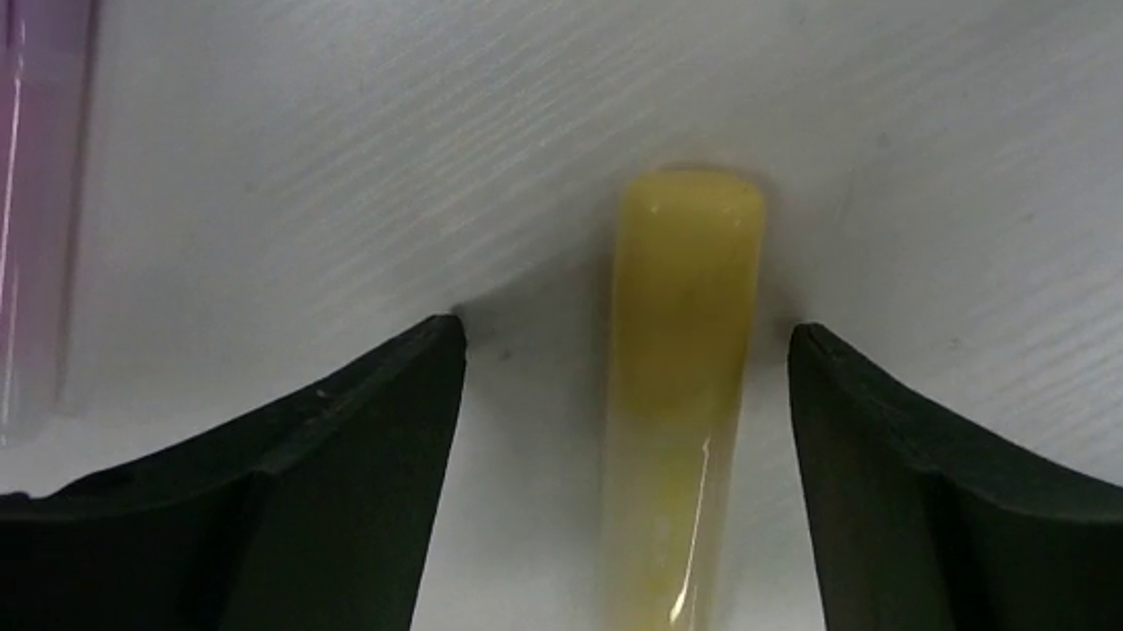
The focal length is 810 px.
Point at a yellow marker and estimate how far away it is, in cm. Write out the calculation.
Location: (676, 438)
Endpoints: (606, 434), (733, 449)
Size in the image = sqrt((733 - 606)**2 + (449 - 434)**2) = 128 px
Actual size ~ 2.4 cm
Distance = focal length * actual size / size in the image = 810 * 2.4 / 128 = 15.2 cm
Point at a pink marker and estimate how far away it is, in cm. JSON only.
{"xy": [52, 46], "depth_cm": 12.2}
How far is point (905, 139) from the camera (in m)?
0.135
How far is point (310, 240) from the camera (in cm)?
14.2
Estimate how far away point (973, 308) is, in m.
0.146
